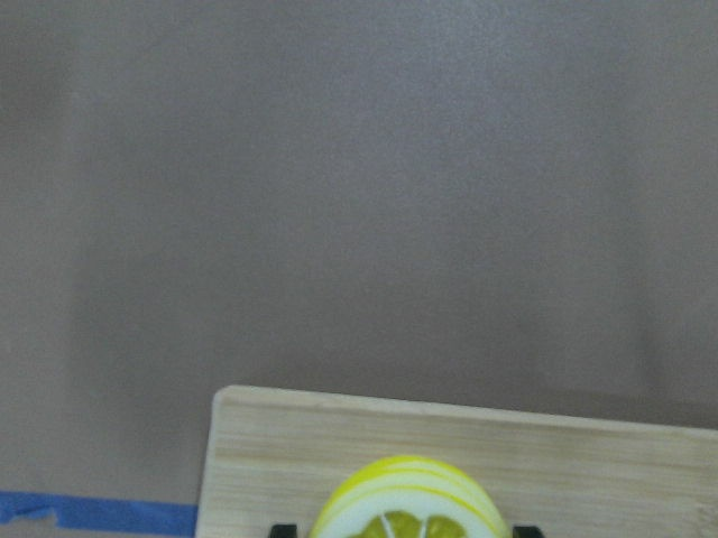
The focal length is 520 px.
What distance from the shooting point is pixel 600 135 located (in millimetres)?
195

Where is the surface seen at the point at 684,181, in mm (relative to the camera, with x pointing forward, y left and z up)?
(194, -122, 32)

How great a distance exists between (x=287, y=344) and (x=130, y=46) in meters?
0.125

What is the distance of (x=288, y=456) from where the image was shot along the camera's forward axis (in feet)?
0.521

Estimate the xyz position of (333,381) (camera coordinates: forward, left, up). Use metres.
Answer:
(0.179, 0.009, -0.039)

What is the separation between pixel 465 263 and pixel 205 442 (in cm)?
10.9

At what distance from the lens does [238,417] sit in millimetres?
160

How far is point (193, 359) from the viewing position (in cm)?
17.8

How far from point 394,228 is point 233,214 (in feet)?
0.189

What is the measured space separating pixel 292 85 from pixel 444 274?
0.089 m

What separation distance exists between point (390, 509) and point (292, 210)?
0.338 feet

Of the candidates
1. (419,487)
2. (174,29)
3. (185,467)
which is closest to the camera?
(419,487)

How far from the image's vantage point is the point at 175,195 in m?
0.185

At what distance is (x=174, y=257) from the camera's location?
0.599ft

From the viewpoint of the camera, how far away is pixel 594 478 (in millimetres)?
161

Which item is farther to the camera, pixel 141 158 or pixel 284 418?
pixel 141 158

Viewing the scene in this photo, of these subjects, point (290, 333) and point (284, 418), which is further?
point (290, 333)

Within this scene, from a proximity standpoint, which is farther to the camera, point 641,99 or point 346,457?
point 641,99

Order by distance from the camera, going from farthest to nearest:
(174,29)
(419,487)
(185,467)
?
(174,29) > (185,467) > (419,487)

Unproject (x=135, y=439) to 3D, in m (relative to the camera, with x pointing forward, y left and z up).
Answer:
(0.174, 0.076, -0.058)

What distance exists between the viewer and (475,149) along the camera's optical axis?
192 millimetres

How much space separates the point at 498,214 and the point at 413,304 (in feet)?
0.150

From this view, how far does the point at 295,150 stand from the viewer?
0.621 ft
